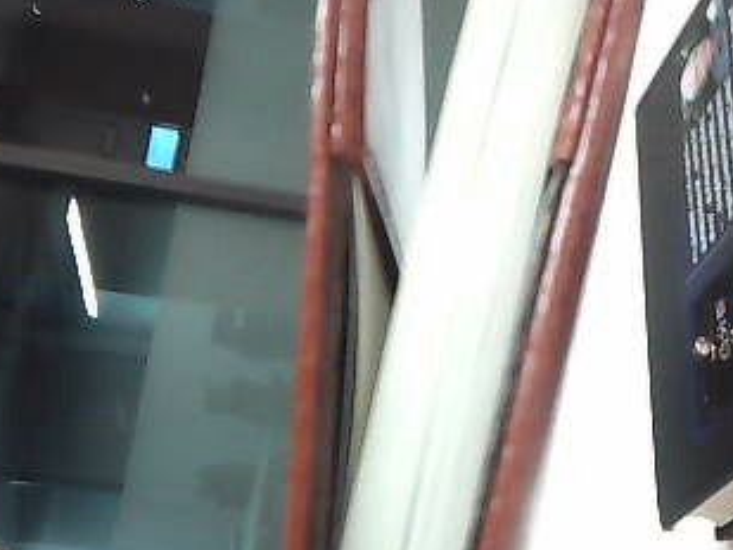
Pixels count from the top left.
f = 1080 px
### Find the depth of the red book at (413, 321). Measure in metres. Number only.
0.09

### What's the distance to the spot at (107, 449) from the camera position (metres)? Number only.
3.07

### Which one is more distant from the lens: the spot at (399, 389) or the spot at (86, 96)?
spot at (86, 96)

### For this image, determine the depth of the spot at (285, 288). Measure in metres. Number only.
3.20

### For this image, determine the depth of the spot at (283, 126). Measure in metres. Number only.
3.38

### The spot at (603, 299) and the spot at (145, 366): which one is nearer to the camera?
spot at (603, 299)

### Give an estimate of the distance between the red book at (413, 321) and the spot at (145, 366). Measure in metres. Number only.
3.13

